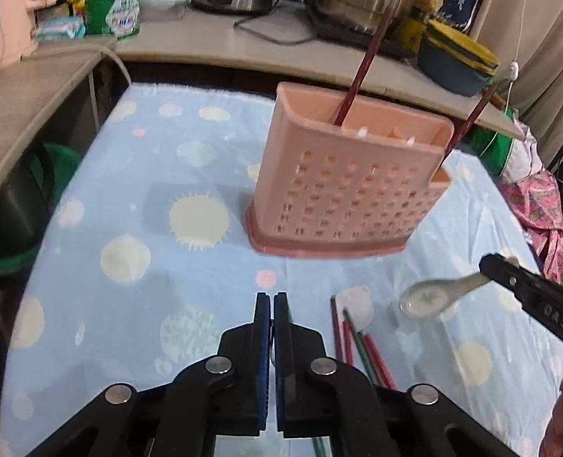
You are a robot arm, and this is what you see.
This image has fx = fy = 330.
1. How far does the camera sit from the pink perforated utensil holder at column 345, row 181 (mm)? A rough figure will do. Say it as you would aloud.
Two hundred fifty-four millimetres
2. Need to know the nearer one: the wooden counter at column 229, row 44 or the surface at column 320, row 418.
The surface at column 320, row 418
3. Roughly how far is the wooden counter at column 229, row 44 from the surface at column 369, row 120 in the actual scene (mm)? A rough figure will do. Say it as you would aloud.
Four hundred sixty-two millimetres
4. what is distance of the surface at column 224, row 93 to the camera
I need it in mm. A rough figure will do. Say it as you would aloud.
Four hundred eighty-two millimetres
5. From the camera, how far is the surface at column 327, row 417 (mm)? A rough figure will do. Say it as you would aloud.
Sixty-four millimetres
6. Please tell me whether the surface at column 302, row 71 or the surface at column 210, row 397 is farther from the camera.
The surface at column 302, row 71
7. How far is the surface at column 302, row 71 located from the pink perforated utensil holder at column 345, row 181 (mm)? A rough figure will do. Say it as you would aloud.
Four hundred twenty-two millimetres
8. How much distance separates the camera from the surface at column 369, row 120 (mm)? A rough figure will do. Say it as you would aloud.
Two hundred eighty-two millimetres
